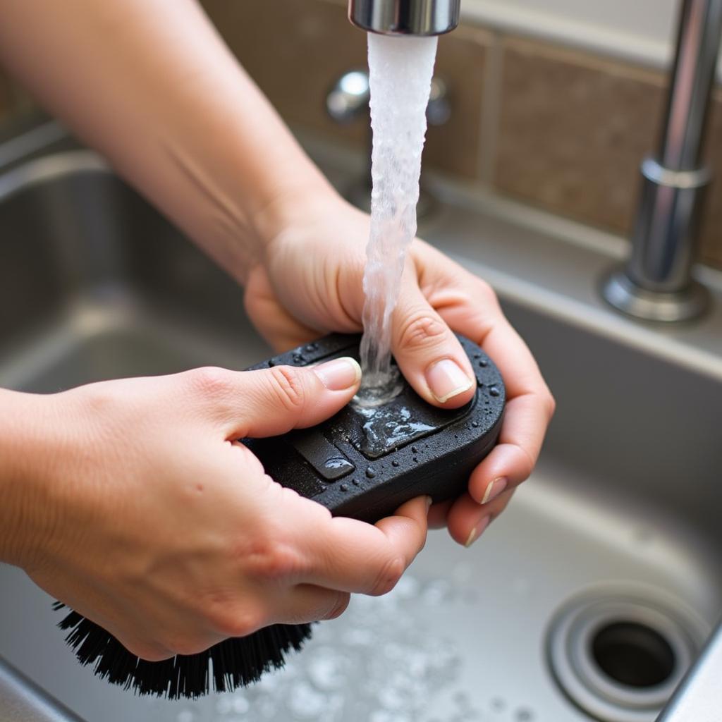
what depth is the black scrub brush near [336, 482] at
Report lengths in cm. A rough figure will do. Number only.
42
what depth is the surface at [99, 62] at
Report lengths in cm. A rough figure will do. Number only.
54
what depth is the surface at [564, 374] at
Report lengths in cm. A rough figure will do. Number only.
61
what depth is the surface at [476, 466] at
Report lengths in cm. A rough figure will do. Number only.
45
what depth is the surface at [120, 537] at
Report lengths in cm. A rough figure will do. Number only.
40
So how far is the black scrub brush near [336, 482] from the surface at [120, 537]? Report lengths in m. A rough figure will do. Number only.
0.06
